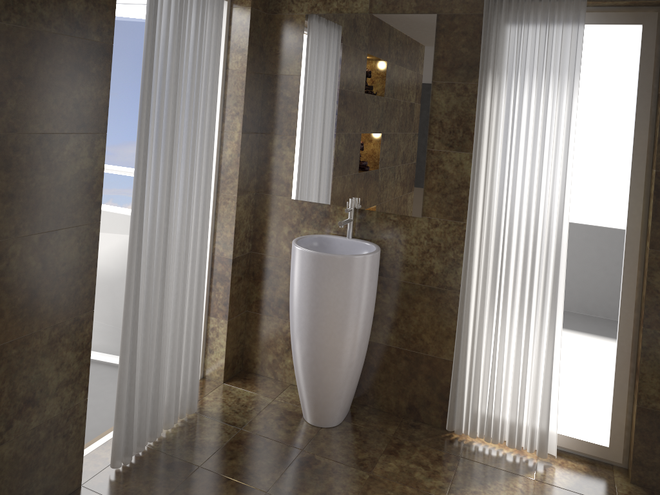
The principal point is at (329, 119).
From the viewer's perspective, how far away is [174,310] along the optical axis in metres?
2.64

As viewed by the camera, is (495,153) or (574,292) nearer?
(495,153)

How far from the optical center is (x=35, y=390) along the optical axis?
201cm

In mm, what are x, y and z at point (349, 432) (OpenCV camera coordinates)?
(94, 1558, 2768)

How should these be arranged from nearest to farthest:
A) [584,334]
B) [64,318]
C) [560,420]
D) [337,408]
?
[64,318]
[337,408]
[560,420]
[584,334]

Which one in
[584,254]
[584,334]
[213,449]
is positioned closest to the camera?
[213,449]

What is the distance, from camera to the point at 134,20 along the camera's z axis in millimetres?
3324

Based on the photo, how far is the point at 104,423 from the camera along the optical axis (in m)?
2.74

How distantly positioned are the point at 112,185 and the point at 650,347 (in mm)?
2945

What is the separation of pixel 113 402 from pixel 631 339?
2.62 m

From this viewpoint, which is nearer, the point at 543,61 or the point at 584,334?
the point at 543,61

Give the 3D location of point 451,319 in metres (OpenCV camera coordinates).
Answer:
(0.63, 1.03, 2.87)

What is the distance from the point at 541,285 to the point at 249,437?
1582 mm

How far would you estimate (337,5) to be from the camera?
3159 millimetres

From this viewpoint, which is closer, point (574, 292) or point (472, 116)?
point (472, 116)

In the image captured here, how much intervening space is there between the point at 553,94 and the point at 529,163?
0.35m

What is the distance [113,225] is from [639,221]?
2.86 meters

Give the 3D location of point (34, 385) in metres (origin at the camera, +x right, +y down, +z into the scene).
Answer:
(-1.07, 0.96, 2.01)

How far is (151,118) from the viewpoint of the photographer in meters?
2.42

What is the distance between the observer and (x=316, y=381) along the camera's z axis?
273cm

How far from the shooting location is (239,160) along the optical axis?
3157 millimetres

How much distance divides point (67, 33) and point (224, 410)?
205 centimetres

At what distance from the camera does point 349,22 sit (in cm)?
312
